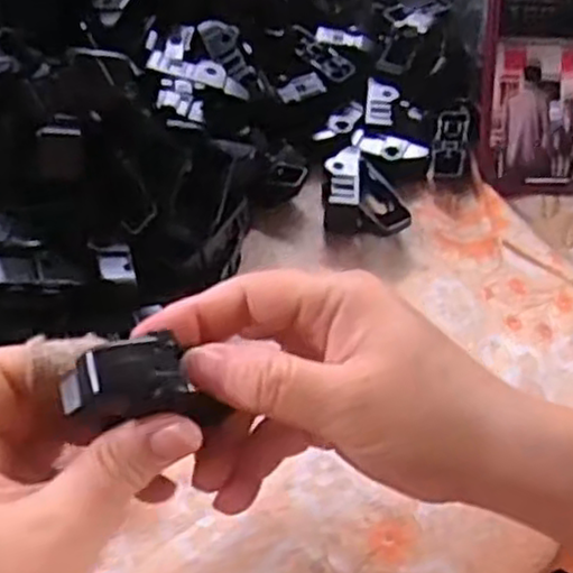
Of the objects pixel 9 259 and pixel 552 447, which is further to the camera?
pixel 9 259

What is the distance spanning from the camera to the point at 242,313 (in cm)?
25.4

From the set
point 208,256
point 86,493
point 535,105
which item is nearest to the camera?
point 86,493

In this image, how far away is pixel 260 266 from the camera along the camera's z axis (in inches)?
15.44

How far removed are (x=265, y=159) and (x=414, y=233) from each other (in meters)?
0.087

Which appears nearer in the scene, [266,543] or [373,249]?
[266,543]

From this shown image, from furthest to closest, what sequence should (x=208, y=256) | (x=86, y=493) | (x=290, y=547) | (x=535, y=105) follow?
(x=535, y=105) → (x=208, y=256) → (x=290, y=547) → (x=86, y=493)

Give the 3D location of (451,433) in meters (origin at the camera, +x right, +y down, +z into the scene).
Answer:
(0.051, 0.045, 0.233)

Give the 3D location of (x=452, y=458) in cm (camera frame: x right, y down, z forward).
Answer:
(5.2, 5.3, 23.6)

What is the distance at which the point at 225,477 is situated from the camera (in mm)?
250

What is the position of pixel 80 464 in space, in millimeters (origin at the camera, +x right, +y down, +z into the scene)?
(-60, 53, 233)

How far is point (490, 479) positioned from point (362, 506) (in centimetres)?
8.3

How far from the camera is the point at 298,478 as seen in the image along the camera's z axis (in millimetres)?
321

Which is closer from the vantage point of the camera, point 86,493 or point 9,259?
point 86,493

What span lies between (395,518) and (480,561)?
0.123ft

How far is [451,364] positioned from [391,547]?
0.340 ft

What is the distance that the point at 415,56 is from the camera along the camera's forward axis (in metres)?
0.446

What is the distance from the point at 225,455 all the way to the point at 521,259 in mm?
207

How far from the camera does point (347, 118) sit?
0.436 m

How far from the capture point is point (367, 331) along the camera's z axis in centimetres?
24.3

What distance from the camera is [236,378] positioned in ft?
0.777

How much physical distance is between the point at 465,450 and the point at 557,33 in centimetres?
25.4

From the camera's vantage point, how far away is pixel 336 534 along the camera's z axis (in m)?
0.307
